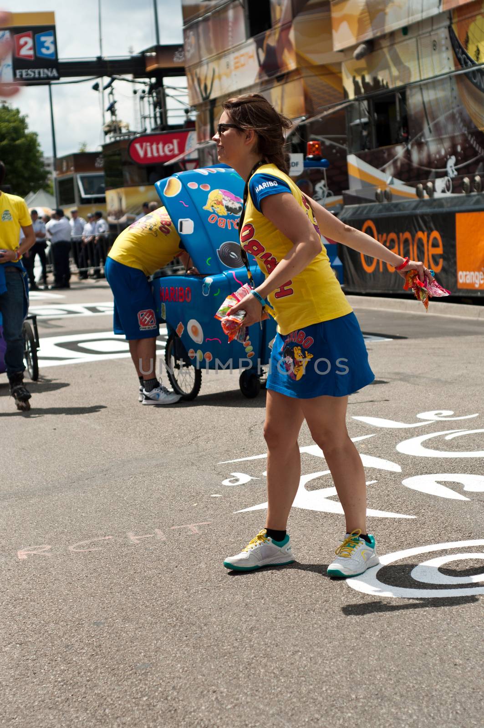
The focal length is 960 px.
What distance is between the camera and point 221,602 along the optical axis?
3729 mm

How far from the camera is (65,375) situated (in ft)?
35.2

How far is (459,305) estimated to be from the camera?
47.8 ft

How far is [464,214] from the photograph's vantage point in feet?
48.5

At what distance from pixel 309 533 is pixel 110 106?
1517 inches

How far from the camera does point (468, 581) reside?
3.72m

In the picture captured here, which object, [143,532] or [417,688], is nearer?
[417,688]

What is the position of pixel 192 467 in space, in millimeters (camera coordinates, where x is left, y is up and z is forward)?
(309, -649, 6004)

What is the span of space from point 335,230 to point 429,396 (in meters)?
3.87

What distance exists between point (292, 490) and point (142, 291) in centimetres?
485

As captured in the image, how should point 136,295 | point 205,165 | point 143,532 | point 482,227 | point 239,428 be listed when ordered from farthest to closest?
1. point 205,165
2. point 482,227
3. point 136,295
4. point 239,428
5. point 143,532

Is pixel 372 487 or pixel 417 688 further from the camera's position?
pixel 372 487

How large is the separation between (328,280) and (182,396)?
490 cm

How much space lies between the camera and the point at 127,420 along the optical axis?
7.88 m

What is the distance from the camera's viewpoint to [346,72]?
23.0 m

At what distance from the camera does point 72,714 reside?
9.50ft

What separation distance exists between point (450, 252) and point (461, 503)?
1084cm

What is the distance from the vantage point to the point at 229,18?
29469 mm

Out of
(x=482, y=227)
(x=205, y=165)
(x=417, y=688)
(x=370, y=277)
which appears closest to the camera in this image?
(x=417, y=688)

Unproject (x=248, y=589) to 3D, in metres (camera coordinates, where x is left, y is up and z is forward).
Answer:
(-0.03, -0.90, 3.85)

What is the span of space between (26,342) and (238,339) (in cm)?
716

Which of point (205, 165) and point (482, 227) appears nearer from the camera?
point (482, 227)

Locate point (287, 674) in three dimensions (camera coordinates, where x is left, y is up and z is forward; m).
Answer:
(-0.14, -0.98, 3.03)
